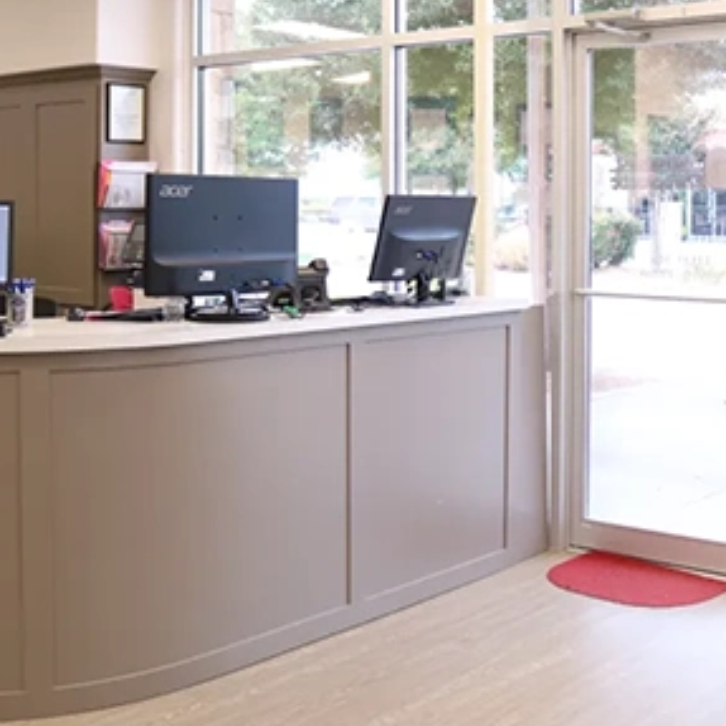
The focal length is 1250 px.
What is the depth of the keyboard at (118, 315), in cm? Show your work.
Endpoints: (81, 319), (164, 313)
Actual size ≈ 29.3 cm
Apparent size = √((164 - 81)² + (319 - 313)²) = 83 px
Depth = focal length × actual size / apparent size = 1250 × 29.3 / 83 = 441.3 cm
